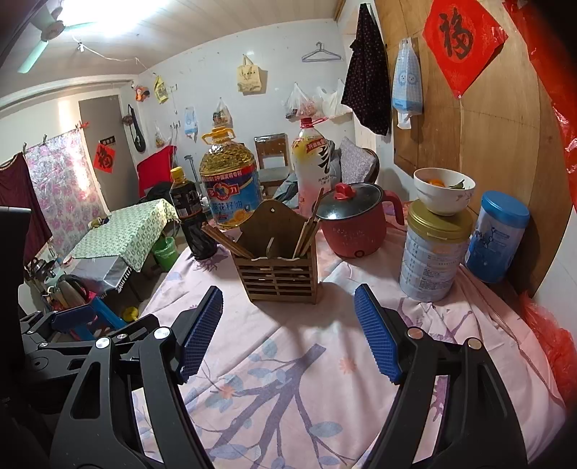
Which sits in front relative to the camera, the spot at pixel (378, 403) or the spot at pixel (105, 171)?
the spot at pixel (378, 403)
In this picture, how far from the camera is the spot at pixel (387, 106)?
102.6 cm
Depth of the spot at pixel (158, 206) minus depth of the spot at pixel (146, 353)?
167.0 cm
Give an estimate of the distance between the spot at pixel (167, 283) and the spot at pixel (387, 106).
132.5 cm
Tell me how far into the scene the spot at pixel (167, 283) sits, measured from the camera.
51.5 cm
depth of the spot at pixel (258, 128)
238.7 cm
